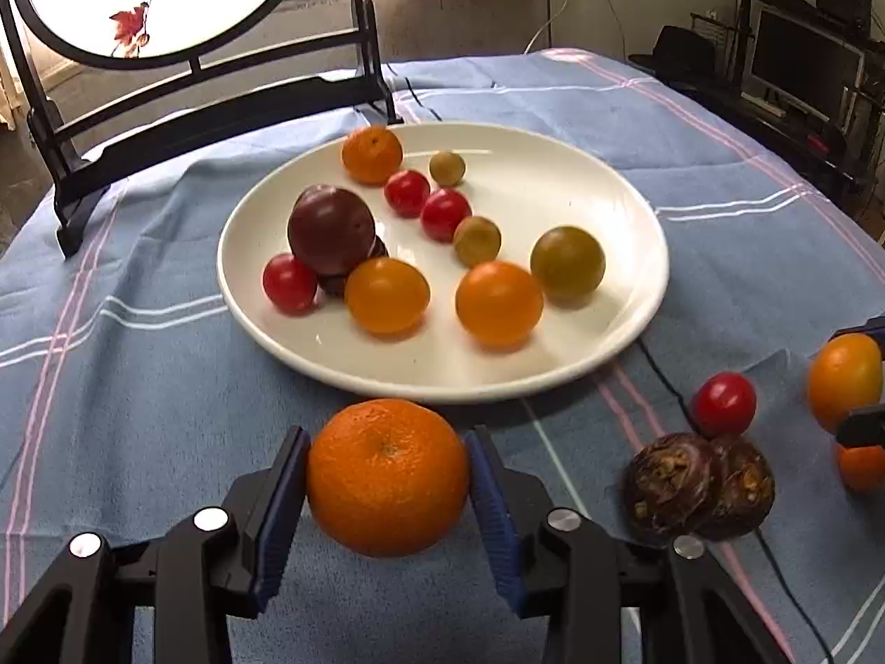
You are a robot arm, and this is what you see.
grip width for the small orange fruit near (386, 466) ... 4.1 centimeters
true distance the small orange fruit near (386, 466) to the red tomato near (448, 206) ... 17.7 centimeters
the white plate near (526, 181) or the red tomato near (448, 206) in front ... the red tomato
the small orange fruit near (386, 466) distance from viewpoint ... 10.0 centimeters
